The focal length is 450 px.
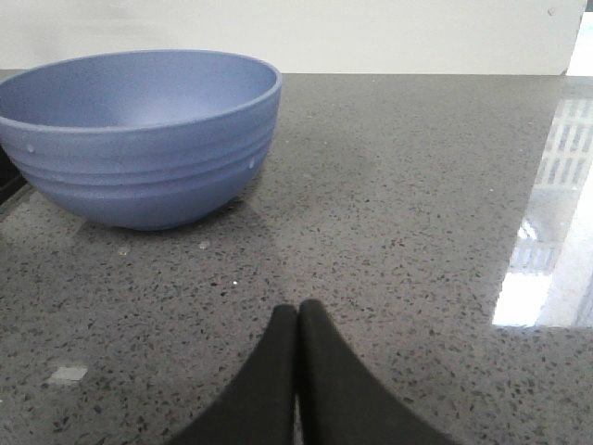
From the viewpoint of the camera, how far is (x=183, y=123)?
7.31 inches

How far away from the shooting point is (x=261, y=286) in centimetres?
21.3

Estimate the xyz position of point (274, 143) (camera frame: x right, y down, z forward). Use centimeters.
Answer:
(-2.0, -5.6, 36.2)

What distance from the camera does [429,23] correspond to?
51.9 cm

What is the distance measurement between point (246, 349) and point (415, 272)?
3.63 inches

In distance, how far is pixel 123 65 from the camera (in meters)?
0.299

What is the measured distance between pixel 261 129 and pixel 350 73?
1.142 ft

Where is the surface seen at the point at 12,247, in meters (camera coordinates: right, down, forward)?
(-0.151, 0.018, 0.240)

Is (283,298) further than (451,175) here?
No

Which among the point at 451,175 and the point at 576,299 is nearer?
the point at 576,299

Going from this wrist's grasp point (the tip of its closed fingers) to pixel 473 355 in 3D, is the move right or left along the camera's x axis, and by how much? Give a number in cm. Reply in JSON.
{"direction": "right", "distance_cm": 6.7}

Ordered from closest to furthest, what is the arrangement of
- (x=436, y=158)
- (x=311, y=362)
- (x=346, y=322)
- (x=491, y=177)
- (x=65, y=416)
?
(x=311, y=362) < (x=65, y=416) < (x=346, y=322) < (x=491, y=177) < (x=436, y=158)

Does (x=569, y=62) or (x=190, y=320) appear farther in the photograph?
(x=569, y=62)

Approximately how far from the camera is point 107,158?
7.33 inches

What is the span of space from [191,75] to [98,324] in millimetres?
179

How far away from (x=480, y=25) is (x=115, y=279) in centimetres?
48.6

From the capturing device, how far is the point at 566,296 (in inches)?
8.24

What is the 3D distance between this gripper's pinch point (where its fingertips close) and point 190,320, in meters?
0.091

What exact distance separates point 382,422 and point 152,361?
132 mm

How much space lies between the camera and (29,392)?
0.163 meters

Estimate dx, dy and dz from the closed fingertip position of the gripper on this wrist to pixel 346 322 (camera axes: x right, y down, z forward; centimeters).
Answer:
(1.9, 1.5, 7.6)

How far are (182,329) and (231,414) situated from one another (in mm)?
128

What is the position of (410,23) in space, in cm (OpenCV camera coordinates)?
(12.5, -21.5, 51.9)

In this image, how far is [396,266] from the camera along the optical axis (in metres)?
0.226

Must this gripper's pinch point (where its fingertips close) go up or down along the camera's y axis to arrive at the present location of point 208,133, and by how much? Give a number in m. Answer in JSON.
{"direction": "up", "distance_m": 0.066}

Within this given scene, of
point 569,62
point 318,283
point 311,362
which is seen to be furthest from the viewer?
point 569,62

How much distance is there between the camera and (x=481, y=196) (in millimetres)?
288
